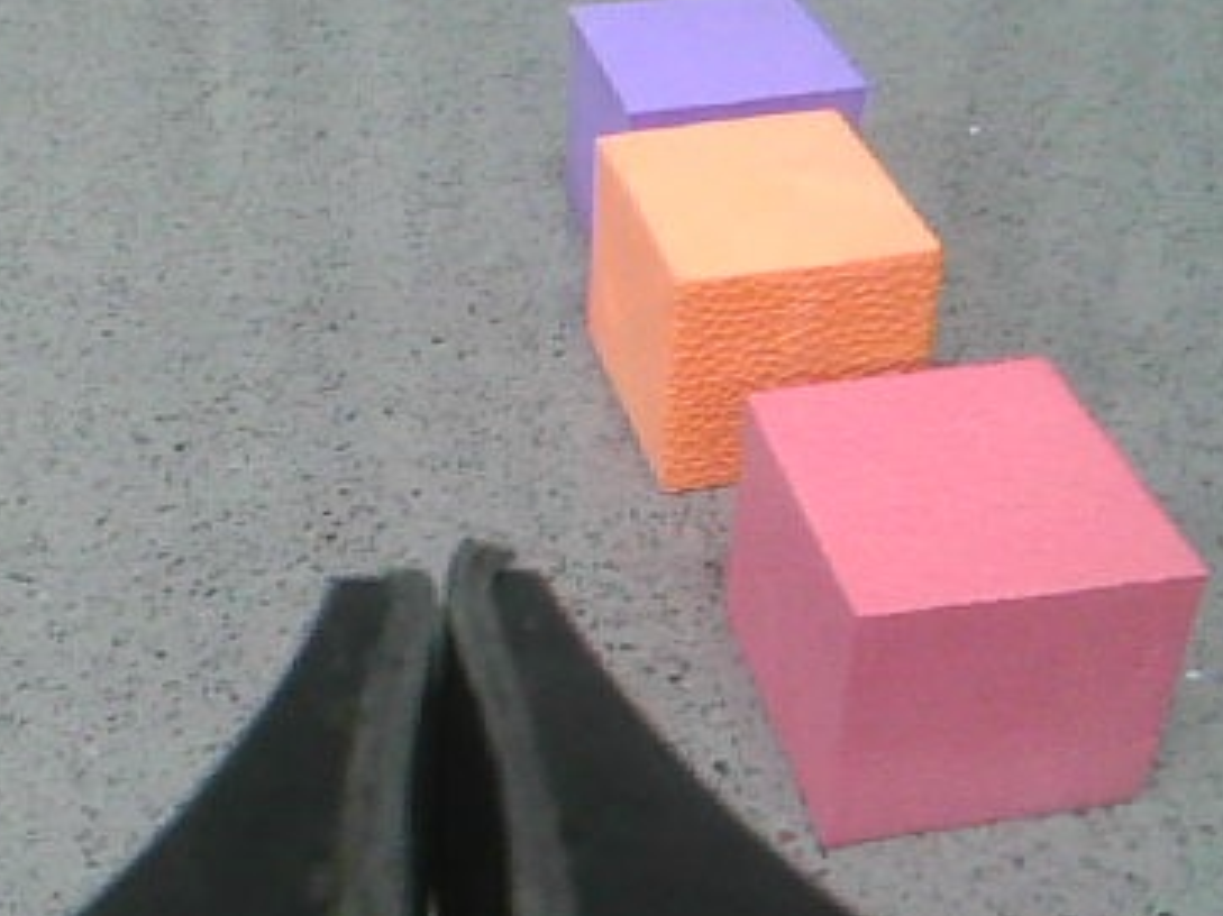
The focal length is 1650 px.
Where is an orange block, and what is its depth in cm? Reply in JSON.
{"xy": [763, 257], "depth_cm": 34.6}
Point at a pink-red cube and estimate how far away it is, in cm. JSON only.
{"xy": [965, 594], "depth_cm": 26.6}
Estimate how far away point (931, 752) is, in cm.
28.7
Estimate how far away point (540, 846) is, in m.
0.081
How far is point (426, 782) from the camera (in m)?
0.100
